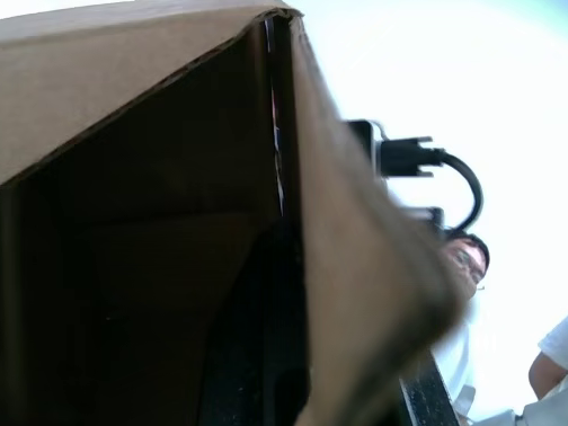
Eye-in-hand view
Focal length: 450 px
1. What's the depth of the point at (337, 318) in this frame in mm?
57 millimetres or so.
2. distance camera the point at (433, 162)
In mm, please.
Approximately 223 millimetres.
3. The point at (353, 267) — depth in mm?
Approximately 56 millimetres.
